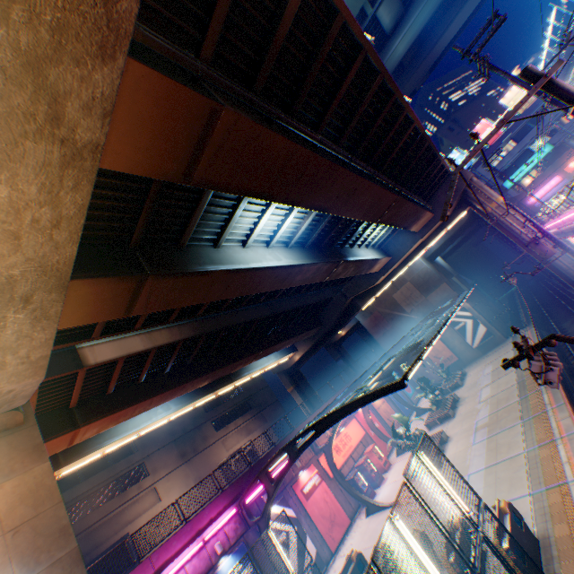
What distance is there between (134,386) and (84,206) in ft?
50.4

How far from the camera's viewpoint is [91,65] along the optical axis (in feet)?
12.9

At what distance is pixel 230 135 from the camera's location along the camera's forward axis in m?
7.09

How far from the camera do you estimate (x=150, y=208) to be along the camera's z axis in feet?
28.7

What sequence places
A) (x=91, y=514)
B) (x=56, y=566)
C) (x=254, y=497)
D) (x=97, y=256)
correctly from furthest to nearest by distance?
(x=91, y=514) → (x=254, y=497) → (x=56, y=566) → (x=97, y=256)

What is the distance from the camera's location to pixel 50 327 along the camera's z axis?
7.09 meters

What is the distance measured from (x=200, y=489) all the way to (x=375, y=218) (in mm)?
36765

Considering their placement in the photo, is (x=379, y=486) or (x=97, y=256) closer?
(x=97, y=256)

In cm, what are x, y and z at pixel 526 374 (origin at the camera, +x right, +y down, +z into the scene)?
(1766, 646, 2120)

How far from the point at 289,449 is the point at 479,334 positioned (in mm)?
29865

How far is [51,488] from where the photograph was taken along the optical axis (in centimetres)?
1009

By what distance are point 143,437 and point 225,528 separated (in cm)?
2448

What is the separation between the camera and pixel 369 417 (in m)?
26.4

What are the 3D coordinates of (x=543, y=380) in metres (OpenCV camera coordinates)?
(4.65, 1.70, 5.21)

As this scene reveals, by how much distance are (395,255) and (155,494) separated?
36940 mm

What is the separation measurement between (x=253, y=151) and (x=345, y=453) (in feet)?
79.2

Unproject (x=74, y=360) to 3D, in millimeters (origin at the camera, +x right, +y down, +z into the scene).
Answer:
(-9920, 3418, 13422)

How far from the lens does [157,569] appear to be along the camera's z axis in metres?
13.2

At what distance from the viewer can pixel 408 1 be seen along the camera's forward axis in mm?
29250

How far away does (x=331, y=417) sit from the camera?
12.0 metres

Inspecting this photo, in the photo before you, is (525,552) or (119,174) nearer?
(119,174)

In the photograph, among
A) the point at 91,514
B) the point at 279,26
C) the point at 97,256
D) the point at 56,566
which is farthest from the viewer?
the point at 91,514

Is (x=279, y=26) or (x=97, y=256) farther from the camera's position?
(x=97, y=256)
